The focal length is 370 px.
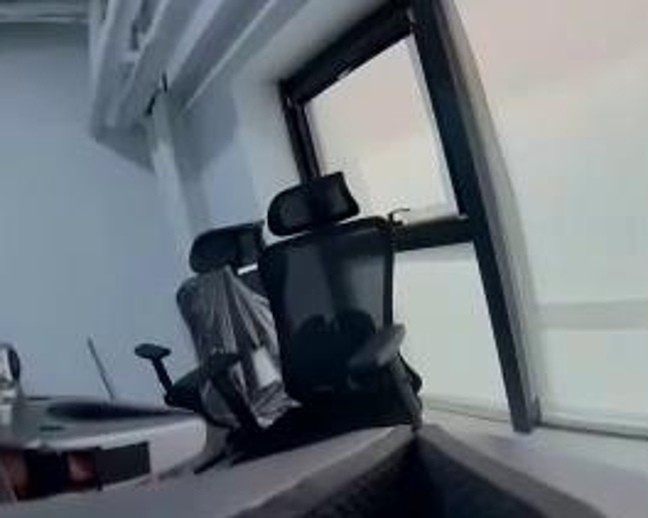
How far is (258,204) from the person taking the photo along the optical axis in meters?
1.80

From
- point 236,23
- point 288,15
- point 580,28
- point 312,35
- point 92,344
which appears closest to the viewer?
point 580,28

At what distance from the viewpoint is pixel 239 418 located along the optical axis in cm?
114.2

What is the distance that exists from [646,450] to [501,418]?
0.59 metres

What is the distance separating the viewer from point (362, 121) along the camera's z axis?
1.56 meters

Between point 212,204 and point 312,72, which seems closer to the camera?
point 312,72

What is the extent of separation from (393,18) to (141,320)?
7.590 ft

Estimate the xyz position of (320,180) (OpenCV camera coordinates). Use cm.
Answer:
(-1.8, -28.0, 131.8)

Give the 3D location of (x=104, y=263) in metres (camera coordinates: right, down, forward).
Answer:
(-1.434, 0.040, 2.353)

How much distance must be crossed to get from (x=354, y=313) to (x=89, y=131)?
2246 mm

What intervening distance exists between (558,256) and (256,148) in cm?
141.7

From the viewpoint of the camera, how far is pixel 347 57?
1469 mm

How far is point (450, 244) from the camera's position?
1.31 metres

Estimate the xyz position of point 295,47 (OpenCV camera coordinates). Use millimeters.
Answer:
(-155, -928, 1527)

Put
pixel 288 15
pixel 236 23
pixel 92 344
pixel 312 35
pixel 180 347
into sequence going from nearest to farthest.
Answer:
pixel 288 15
pixel 312 35
pixel 236 23
pixel 92 344
pixel 180 347

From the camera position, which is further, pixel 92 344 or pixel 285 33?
pixel 92 344

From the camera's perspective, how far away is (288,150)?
1880mm

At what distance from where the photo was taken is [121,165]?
2.43m

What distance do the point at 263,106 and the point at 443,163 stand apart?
39.38 inches

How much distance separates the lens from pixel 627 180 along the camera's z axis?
2.649 ft

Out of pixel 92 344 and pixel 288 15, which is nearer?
pixel 288 15

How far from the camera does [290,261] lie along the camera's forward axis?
1337mm

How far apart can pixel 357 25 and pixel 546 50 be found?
2.642ft
